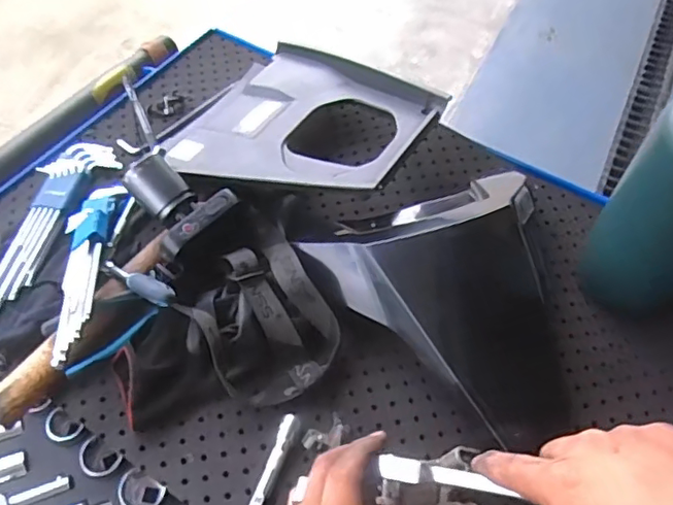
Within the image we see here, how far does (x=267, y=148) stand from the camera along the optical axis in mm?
595

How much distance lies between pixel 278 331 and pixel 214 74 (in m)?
0.390

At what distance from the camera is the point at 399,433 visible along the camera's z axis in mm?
485

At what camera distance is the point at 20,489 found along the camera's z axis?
20.84 inches

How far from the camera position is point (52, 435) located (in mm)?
548

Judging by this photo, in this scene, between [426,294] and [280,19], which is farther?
[280,19]

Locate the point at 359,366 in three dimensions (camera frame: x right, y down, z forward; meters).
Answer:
(0.020, 0.099, 0.516)

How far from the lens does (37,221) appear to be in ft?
1.912

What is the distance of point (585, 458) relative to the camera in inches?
11.78

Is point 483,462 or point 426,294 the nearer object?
point 483,462

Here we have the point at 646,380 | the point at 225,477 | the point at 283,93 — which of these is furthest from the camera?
the point at 283,93

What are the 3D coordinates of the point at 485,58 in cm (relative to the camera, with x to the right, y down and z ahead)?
(58.0, -75.4, 230.2)

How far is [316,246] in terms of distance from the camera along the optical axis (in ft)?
1.758

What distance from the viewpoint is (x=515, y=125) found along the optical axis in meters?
2.425

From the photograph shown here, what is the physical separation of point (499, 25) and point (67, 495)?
95.67 inches

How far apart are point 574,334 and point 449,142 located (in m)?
0.248

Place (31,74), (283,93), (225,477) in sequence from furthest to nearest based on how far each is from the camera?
1. (31,74)
2. (283,93)
3. (225,477)

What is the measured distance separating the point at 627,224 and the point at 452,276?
15.1 centimetres

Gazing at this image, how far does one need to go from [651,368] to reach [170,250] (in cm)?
42.6

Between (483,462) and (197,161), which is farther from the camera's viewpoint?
(197,161)

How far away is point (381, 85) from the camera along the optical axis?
0.633m

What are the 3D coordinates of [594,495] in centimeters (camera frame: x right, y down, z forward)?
(12.3, 11.6, 28.3)

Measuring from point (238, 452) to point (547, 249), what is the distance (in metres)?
0.352
